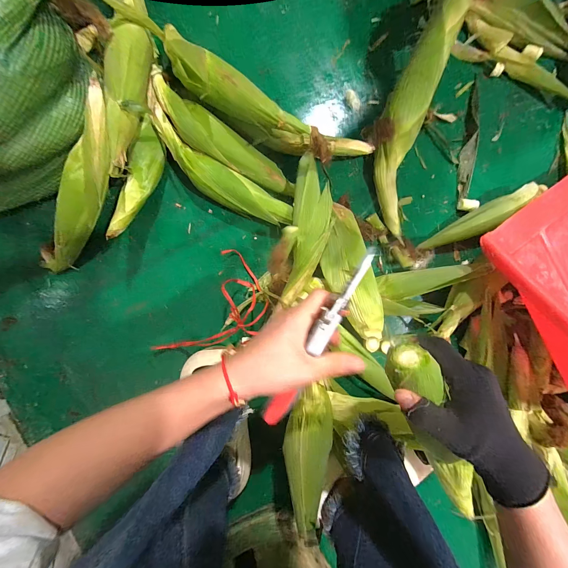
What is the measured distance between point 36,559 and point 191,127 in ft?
1.726

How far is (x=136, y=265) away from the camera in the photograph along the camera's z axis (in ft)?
1.736

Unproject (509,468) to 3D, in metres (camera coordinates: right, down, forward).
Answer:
(0.185, 0.151, 0.222)

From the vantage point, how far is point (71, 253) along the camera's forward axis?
1.646 ft

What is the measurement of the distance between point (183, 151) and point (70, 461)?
18.46 inches

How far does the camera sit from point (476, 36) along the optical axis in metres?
0.539

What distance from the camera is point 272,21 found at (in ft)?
1.818

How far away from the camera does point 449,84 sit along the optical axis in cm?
53.8

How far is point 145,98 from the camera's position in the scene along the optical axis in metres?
0.480

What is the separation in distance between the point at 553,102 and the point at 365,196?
1.346 feet

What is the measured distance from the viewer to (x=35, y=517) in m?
0.188

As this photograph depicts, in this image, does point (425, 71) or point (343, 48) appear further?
point (343, 48)

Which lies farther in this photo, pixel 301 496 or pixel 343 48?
pixel 343 48

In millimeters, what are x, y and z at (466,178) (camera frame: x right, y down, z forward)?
(354, -205, 526)

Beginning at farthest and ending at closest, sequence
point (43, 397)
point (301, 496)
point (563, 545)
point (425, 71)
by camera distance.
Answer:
point (43, 397) > point (425, 71) > point (301, 496) > point (563, 545)

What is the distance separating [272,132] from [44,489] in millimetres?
514

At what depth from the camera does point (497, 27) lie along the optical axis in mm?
516

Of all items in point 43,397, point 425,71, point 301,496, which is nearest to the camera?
point 301,496

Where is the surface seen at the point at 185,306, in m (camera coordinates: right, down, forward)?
(-0.193, 0.043, 0.529)

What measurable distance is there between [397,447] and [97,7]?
801 mm

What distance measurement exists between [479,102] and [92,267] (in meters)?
0.827

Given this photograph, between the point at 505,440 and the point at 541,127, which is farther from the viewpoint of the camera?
the point at 541,127

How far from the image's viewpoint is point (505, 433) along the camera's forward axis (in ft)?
0.758
